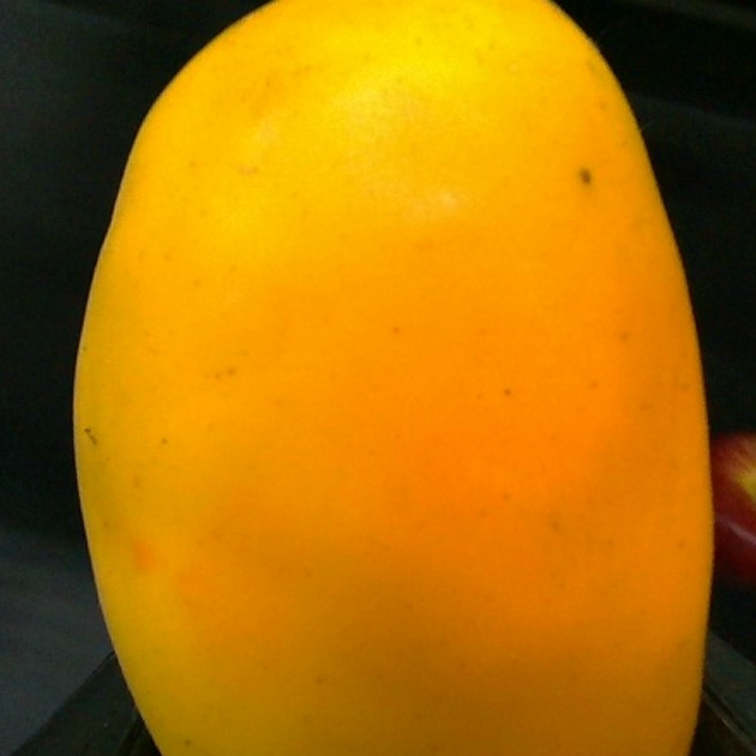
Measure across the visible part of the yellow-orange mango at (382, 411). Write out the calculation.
Physical span ~ 6.2 cm
Edge pixels: (74, 411), (705, 411)
Apparent span = 705 - 74 = 631 px
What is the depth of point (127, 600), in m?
0.064
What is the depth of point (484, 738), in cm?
5.8
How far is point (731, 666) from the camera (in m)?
0.074
